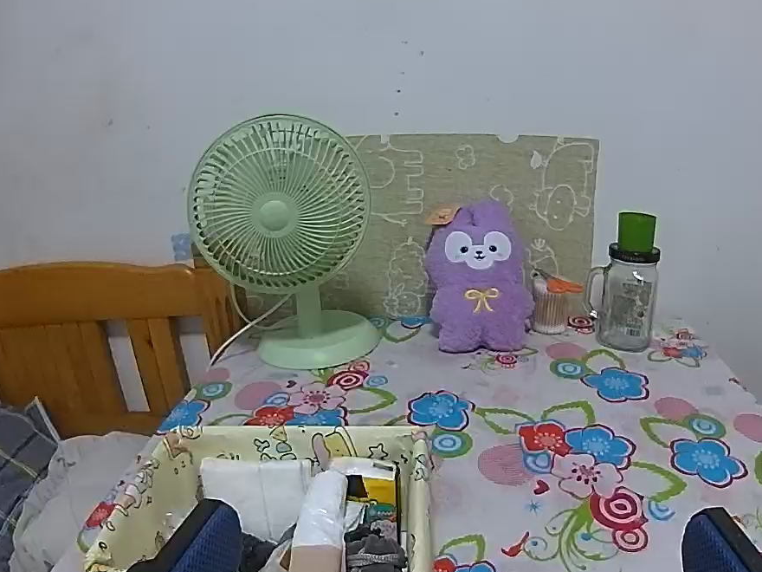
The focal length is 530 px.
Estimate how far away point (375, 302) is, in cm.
84.0
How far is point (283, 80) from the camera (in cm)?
68.9
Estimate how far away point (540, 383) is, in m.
0.637
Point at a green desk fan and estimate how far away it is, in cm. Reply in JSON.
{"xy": [285, 232], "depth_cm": 56.0}
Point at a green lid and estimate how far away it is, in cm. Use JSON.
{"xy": [636, 233], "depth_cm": 66.3}
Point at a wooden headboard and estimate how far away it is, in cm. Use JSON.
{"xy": [64, 336], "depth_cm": 80.3}
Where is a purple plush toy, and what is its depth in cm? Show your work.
Pixel: (481, 277)
Opposite edges: (431, 284), (525, 273)
Apparent size = sqrt((525 - 431)**2 + (284 - 273)**2) = 95 px
Actual size ~ 13.0 cm
Distance from the camera = focal length * actual size / apparent size = 530 * 13.0 / 95 = 72.5 cm
